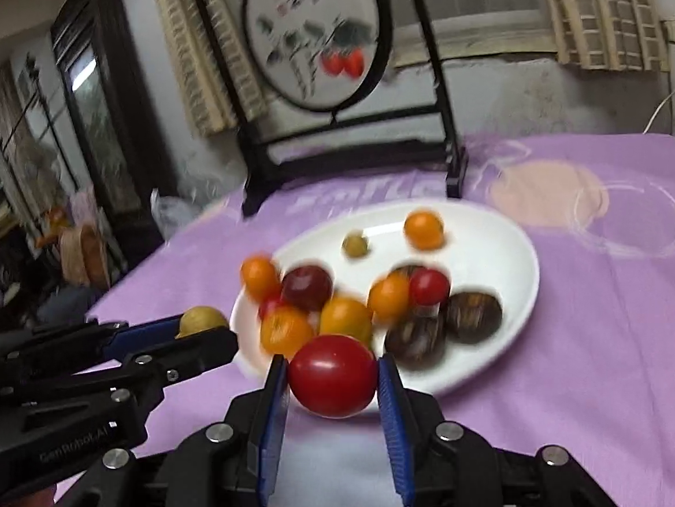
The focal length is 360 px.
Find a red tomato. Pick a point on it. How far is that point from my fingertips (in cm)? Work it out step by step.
Where the fingertips would meet: pixel (338, 373), depth ≈ 12.9 cm
Red tomato: pixel (332, 373), depth ≈ 10.9 cm
Forward = object depth - fingertip depth = 10.9 - 12.9 = -2.0 cm
Right of the fingertips ≈ -0.2 cm
Down from the fingertips ≈ -0.6 cm
Total distance = sqrt(forward^2 + right^2 + down^2) = sqrt((-2.0)^2 + (-0.2)^2 + (-0.6)^2) = 2.1 cm
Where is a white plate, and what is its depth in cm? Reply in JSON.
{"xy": [486, 253], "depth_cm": 29.3}
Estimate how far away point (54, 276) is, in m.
2.836
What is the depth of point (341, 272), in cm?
35.0
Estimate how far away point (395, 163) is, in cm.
50.3
